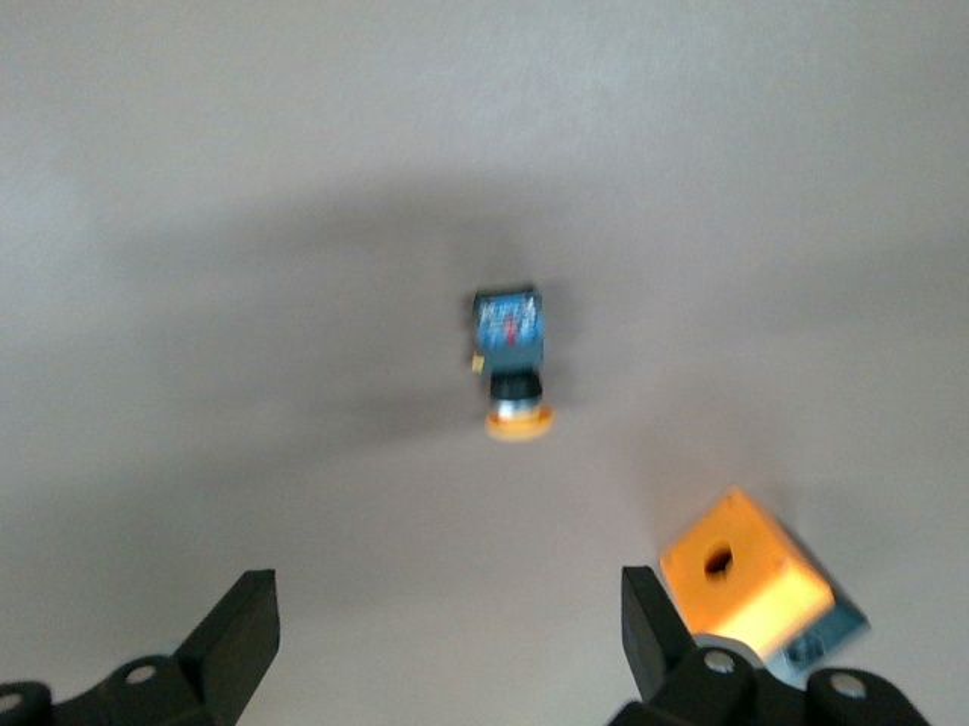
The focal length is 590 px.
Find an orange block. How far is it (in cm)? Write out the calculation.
Location: (745, 586)
Edges: (692, 527), (787, 640)
Apparent span = √((787 − 692)² + (640 − 527)²) = 148 px
Real span ≈ 8.0 cm
Distance = focal length × real span ÷ apparent span = 590 × 8.0 ÷ 148 = 31.9 cm
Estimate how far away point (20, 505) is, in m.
0.367
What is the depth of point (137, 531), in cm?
37.4
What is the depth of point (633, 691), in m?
0.427
